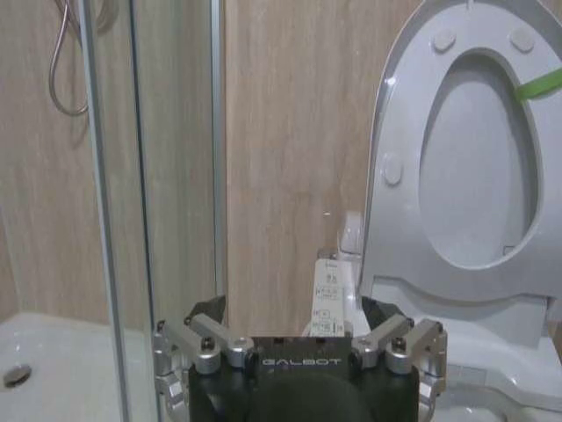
From the camera's point of view, is the lid at [474, 149] or the point at [77, 251] farther away?
Answer: It would be the point at [77, 251].
how far away is the lid at [474, 149] from the point at [269, 238]
Use cm.
Answer: It's about 63.5 centimeters.
Does the point at [98, 54] appear deeper in the image than the point at [15, 192]? Reply YES or NO.
Answer: NO
What depth does the camera see the point at [340, 88] at in cm?
Answer: Somewhere near 88.3 centimeters.
